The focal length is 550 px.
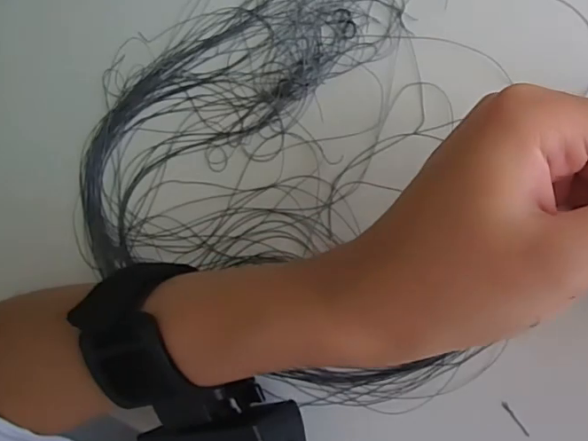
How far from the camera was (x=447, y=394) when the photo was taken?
0.212m

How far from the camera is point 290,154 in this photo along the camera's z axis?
24.1cm

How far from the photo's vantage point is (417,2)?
9.30 inches

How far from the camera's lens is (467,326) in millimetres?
128

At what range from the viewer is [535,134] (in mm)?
121

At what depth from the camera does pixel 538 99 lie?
0.408 ft

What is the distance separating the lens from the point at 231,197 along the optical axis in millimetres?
250

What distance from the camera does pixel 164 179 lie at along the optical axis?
261mm
